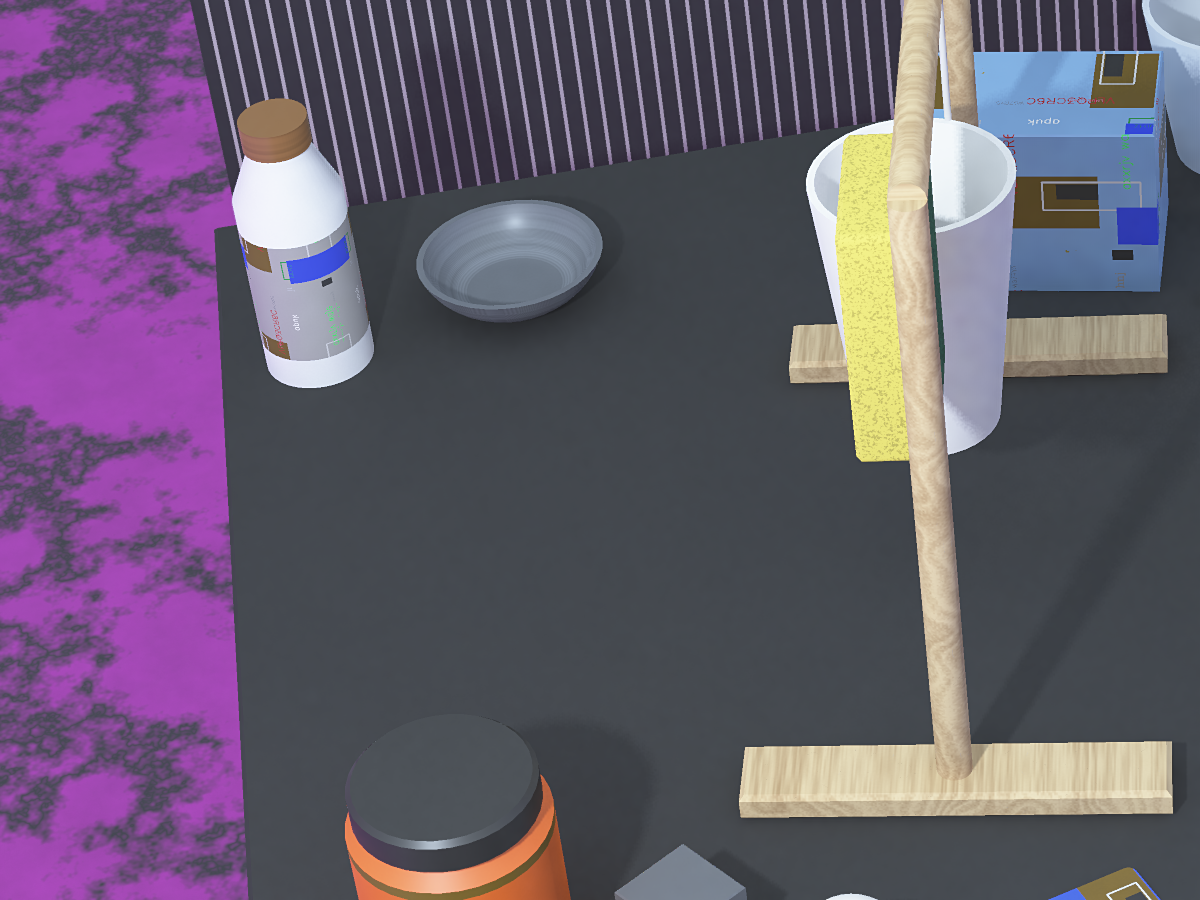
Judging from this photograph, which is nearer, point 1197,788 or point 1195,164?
point 1197,788

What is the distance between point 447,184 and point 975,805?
769 millimetres

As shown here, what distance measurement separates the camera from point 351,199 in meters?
2.086

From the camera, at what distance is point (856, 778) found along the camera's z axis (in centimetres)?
141.7

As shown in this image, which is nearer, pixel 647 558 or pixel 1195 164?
pixel 647 558

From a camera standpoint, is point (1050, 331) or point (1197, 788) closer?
point (1197, 788)

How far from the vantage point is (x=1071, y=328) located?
161.9 centimetres

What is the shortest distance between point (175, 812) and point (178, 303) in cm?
64.0

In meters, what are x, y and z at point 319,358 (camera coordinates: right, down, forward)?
(-0.123, -0.040, 1.661)

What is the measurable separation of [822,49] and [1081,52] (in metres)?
0.415

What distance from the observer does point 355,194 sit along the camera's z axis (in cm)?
208.4

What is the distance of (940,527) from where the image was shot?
1336 millimetres

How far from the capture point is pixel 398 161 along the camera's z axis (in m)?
2.075

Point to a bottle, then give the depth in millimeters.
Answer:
(299, 251), 1626 millimeters

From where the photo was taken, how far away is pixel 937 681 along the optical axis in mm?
1381

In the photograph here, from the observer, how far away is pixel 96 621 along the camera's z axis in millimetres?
2933

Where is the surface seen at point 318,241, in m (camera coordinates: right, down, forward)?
(-0.121, -0.089, 1.627)

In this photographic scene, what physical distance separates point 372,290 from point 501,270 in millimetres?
60
